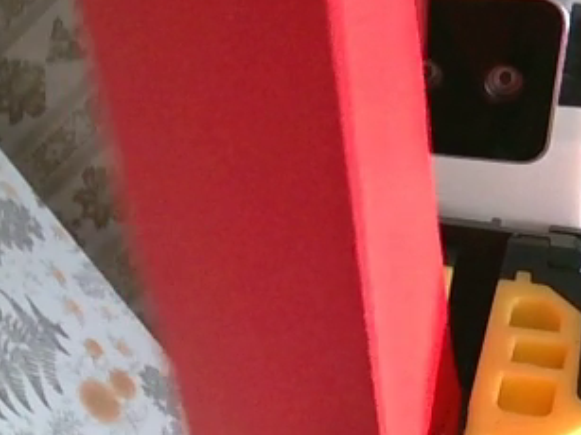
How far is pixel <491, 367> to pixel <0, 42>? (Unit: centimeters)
77.2 cm

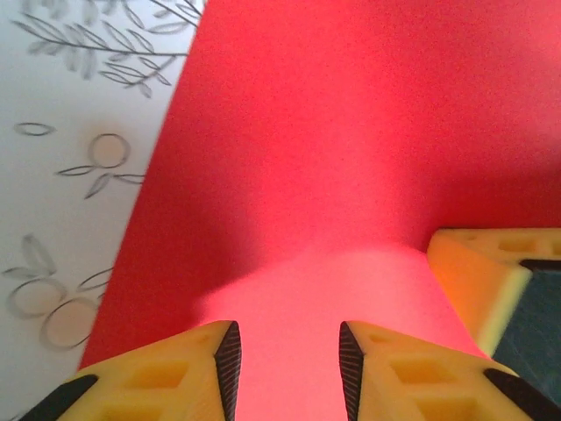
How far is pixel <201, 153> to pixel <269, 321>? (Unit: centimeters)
5.9 cm

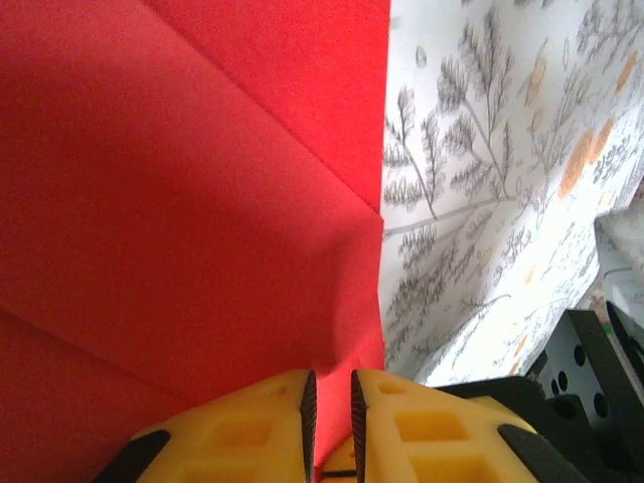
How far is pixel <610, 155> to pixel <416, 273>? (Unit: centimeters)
23.8 cm

